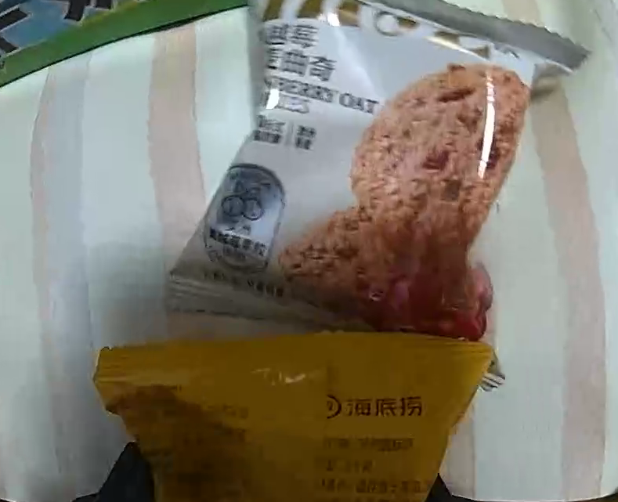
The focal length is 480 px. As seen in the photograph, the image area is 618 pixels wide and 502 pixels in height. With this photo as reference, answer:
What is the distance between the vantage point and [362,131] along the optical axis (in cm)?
10.4

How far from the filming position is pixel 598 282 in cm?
11.3

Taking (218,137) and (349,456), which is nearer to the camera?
(349,456)

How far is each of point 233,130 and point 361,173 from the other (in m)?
0.041

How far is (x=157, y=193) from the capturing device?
0.126 metres

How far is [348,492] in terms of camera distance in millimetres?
81

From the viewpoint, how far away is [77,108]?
0.128 metres

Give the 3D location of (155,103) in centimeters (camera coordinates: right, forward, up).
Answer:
(-4.2, 12.8, 4.3)

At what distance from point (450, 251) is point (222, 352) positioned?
5.3 cm

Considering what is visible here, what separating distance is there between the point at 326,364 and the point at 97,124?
0.098 m

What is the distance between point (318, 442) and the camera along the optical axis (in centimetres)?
8.0

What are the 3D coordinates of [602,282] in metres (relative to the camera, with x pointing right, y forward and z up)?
(0.079, 0.113, -0.005)

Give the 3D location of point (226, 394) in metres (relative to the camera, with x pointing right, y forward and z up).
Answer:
(-0.015, 0.083, -0.026)

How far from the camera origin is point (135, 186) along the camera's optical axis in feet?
0.416

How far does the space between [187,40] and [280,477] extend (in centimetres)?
11.8

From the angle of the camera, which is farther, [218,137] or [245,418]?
[218,137]

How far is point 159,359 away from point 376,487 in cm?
4.8

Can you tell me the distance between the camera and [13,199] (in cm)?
12.7

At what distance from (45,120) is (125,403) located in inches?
3.68

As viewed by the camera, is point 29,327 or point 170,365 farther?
point 29,327

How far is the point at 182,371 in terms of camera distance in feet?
0.278
